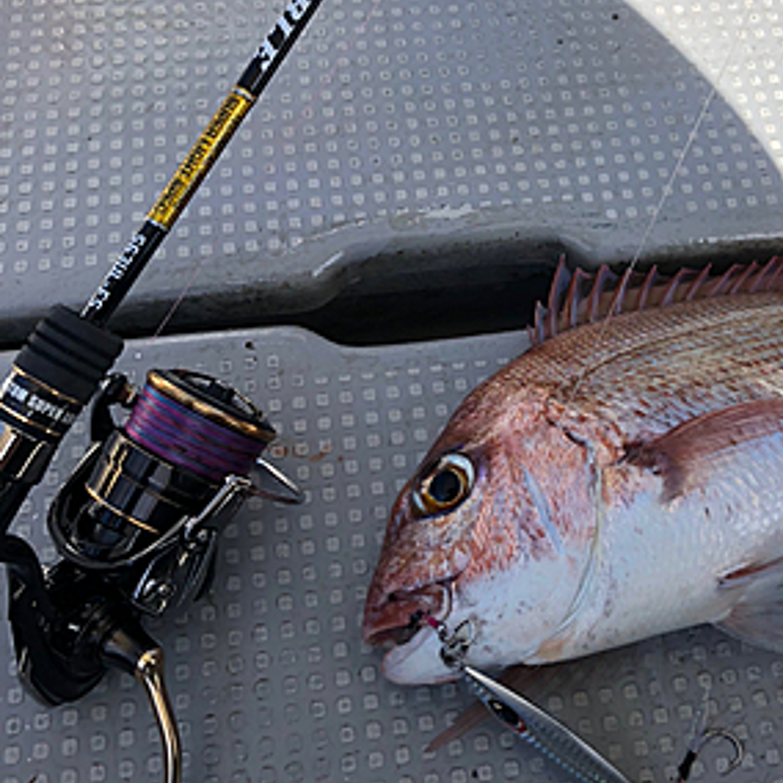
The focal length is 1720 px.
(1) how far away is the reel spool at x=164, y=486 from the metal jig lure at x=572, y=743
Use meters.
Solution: Roughly 0.147 meters.
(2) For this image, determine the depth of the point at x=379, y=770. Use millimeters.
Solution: Close to 544 millimeters.
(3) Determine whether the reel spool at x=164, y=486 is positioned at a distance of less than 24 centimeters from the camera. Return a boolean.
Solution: false
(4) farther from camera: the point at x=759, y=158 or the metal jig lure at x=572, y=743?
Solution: It would be the point at x=759, y=158.
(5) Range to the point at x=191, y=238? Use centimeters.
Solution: Somewhere near 64.1 centimeters.
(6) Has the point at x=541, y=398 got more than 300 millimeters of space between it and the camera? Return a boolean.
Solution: true
